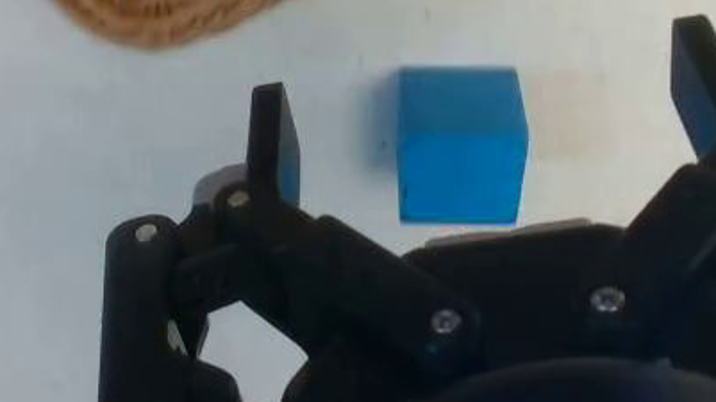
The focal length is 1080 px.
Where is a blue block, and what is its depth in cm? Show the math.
Location: (461, 143)
Endpoints: (395, 146), (527, 146)
Size in the image = 527 - 395 = 132 px
Actual size ~ 5.2 cm
Distance from the camera = focal length * actual size / size in the image = 1080 * 5.2 / 132 = 42.5 cm
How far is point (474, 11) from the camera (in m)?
0.445
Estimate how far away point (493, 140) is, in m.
0.427
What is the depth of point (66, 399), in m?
0.622
